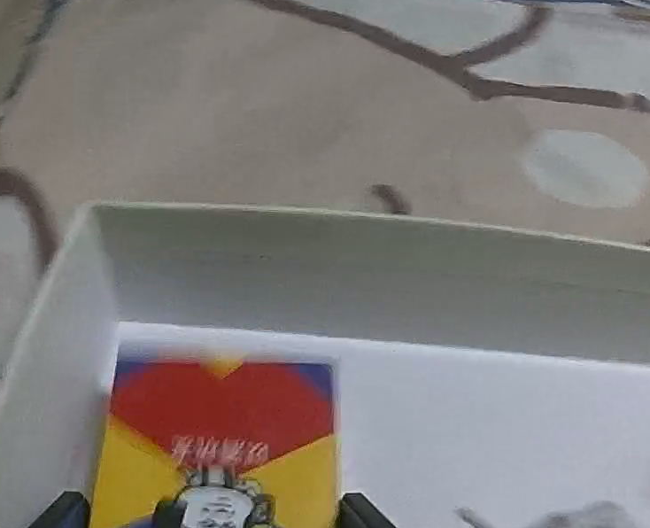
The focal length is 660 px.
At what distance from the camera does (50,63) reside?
265 mm

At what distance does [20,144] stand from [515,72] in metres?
0.23

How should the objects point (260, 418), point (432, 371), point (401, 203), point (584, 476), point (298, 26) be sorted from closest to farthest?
point (260, 418)
point (584, 476)
point (432, 371)
point (401, 203)
point (298, 26)

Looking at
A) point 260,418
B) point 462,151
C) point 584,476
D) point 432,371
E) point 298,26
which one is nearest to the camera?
point 260,418

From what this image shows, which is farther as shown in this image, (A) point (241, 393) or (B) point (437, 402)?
(B) point (437, 402)

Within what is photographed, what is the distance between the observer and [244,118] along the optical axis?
0.28 m

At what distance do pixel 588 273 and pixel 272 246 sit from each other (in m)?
0.10

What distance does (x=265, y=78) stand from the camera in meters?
0.29

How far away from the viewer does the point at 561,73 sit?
1.054 ft

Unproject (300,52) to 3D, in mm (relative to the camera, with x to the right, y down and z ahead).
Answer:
(-9, -102, 308)

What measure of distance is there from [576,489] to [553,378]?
0.04m

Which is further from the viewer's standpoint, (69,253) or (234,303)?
(234,303)

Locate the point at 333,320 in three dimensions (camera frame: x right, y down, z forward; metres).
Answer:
(0.003, 0.017, 0.204)

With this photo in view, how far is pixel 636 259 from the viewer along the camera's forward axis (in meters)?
0.19

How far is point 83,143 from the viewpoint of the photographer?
9.26 inches

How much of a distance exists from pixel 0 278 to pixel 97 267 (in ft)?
0.11

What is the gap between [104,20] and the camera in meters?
0.30

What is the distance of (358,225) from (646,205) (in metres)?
0.17

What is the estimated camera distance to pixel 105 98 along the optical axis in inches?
10.14

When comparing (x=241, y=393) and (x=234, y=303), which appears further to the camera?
(x=234, y=303)

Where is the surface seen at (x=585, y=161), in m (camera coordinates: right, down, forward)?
(0.121, -0.049, 0.288)

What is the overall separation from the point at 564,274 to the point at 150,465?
0.425ft

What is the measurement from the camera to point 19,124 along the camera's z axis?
231 millimetres
